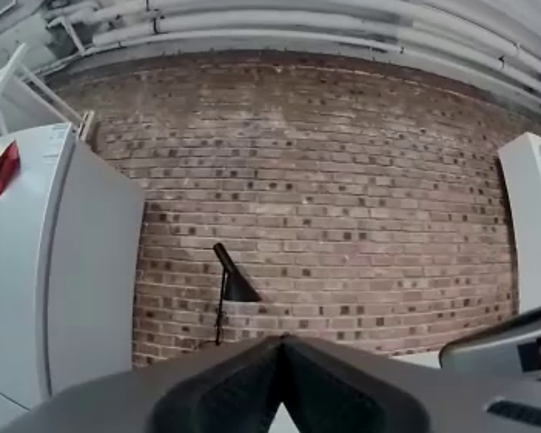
Can you tell if pixel <80, 173> is closer to the camera than pixel <432, 305>?
A: Yes
B: No
A

Guess how far pixel <76, 124> is from the lens.
A: 111.8 centimeters
B: 56.9 centimeters
C: 220.0 centimeters
A

Are the camera and pixel <475, 316> separated by more than 39 centimeters?
A: No
B: Yes
B

how far away is pixel <164, 273> from the camera in this shot
A: 379.9 centimeters
B: 198.3 centimeters
C: 103.5 centimeters
D: 727.7 centimeters
C

